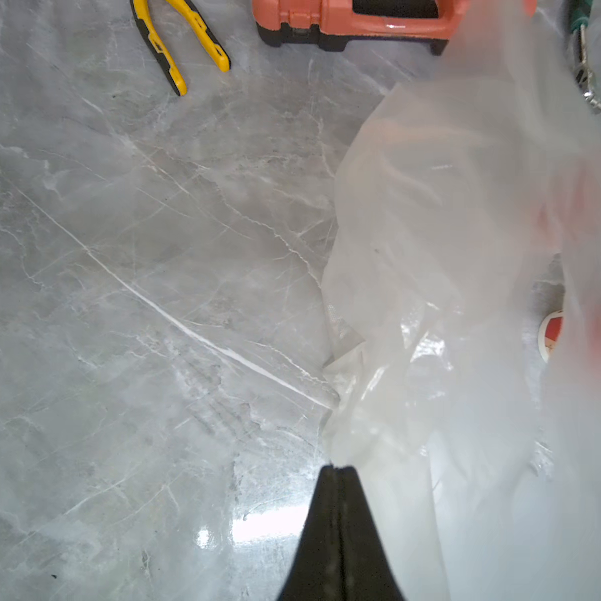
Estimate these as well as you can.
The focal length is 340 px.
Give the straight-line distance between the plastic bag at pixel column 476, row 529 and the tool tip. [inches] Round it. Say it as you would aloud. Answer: eleven inches
